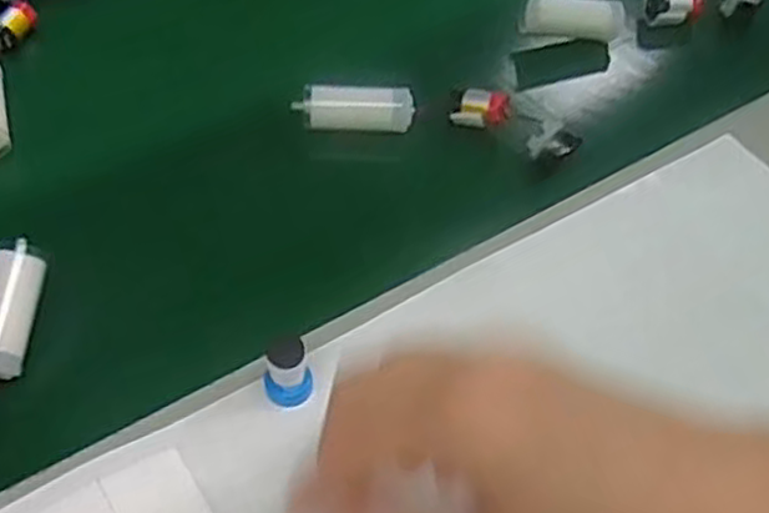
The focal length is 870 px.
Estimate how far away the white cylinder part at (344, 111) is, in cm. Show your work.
Opposite edges: (290, 107), (415, 111)
True span ≈ 6.1 cm
Span in the image = √((415 − 290)² + (111 − 107)²) = 125 px
Depth = focal length × true span / span in the image = 870 × 6.1 / 125 = 42.5 cm
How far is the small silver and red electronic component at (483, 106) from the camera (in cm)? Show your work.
Opposite edges: (451, 111), (507, 119)
True span ≈ 2.7 cm
Span in the image = √((507 − 451)² + (119 − 111)²) = 57 px
Depth = focal length × true span / span in the image = 870 × 2.7 / 57 = 41.2 cm
